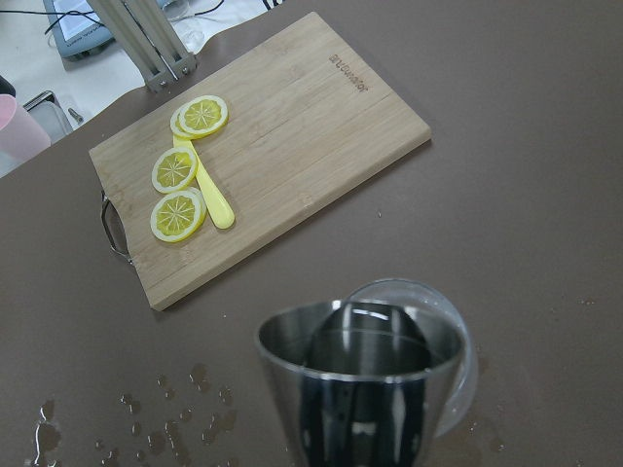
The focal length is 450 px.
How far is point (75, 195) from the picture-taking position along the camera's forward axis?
55.1cm

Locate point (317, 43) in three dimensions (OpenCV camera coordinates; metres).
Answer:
(0.007, -0.228, 0.535)

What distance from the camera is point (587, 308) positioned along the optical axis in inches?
14.26

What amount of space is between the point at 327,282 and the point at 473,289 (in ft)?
0.425

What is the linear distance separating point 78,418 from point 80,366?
50mm

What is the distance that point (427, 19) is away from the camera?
531 mm

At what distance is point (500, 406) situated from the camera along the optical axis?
34.9 cm

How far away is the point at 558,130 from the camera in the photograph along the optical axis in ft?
1.419

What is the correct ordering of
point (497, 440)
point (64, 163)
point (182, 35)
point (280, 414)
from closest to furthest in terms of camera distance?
point (280, 414) → point (497, 440) → point (64, 163) → point (182, 35)

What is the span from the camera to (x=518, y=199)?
0.414 metres

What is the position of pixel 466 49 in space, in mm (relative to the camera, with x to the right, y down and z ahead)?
(171, -207, 499)

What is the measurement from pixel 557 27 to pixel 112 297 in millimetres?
553

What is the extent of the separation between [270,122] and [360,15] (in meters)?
0.191

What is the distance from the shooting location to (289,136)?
48.8 cm

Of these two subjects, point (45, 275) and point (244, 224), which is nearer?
point (244, 224)

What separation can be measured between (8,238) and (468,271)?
0.529 meters

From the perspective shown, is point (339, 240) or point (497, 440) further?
point (339, 240)

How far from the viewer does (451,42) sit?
0.508 m

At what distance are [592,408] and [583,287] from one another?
0.308 feet

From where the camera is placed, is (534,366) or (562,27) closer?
(534,366)

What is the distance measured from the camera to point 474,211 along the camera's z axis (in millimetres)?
419

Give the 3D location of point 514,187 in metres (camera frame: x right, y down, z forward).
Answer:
(0.187, -0.045, 0.419)

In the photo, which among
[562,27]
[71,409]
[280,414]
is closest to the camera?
[280,414]
